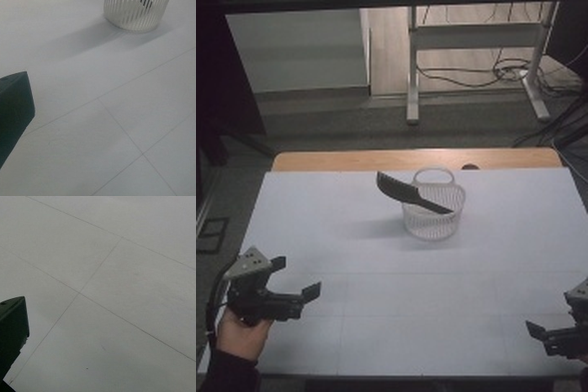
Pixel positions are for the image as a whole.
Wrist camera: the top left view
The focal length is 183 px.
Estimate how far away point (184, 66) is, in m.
0.32
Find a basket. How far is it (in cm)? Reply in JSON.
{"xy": [135, 11], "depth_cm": 31.5}
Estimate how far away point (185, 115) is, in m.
0.26
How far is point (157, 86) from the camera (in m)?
0.28
